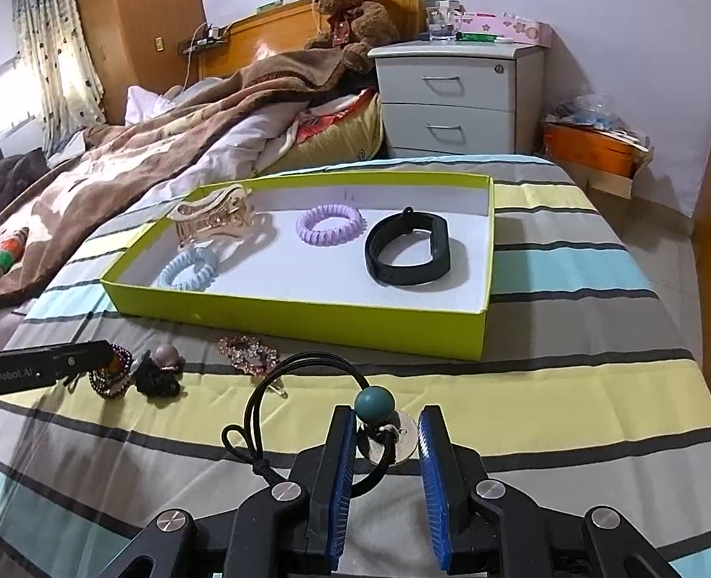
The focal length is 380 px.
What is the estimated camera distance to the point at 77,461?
6.50 inches

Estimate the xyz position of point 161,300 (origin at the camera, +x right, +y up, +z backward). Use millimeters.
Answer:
(-128, -5, -227)

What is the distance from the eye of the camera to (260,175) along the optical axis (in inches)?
32.53

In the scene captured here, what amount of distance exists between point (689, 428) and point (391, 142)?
3.505 feet

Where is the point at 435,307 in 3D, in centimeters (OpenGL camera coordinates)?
(4.5, -1.0, -21.1)

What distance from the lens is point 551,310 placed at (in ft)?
0.638

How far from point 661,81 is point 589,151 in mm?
419

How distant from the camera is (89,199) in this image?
678 millimetres

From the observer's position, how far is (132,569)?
48mm

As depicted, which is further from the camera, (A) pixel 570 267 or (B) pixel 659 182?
(B) pixel 659 182

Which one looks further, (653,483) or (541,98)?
(541,98)

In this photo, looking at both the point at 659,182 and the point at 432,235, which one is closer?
the point at 432,235

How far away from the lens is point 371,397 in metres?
0.115

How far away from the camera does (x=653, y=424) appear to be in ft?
0.420

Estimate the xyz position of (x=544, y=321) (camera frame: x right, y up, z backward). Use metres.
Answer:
(0.104, -0.016, -0.190)

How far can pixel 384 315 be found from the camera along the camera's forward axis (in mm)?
175

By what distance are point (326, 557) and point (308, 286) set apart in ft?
0.632

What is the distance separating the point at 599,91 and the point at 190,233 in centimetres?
130.7

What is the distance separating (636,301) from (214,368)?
0.842 ft

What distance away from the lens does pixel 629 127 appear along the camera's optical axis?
3.120ft

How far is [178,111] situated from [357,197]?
4.219 feet

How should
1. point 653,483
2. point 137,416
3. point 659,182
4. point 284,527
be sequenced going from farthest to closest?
point 659,182
point 137,416
point 653,483
point 284,527

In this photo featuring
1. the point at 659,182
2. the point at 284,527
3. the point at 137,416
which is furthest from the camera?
the point at 659,182
